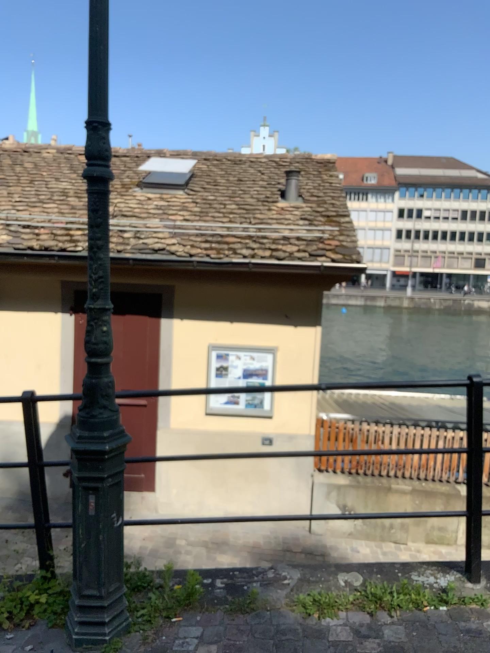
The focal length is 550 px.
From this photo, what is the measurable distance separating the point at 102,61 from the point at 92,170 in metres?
0.36

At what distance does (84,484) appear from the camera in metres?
2.16

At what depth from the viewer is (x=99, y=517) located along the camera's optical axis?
2199mm

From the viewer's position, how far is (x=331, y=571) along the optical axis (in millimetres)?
2648

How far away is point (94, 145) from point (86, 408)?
0.99 m

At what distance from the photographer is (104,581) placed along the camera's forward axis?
2242 mm

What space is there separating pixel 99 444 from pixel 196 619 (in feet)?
2.98

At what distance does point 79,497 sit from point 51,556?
0.70 m

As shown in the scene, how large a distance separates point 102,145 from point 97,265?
1.43 feet

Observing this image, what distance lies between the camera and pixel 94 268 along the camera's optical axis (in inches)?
82.3

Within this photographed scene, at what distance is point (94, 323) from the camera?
83.0 inches

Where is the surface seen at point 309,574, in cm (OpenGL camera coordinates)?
(30, -119, -264)

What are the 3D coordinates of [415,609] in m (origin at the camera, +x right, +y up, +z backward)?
(0.73, -1.23, -2.38)

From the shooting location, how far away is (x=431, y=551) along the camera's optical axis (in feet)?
9.05

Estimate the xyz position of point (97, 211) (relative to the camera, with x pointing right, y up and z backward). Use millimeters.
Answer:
(-545, 412, -2016)

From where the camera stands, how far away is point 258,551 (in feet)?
9.33

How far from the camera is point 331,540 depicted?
289 centimetres
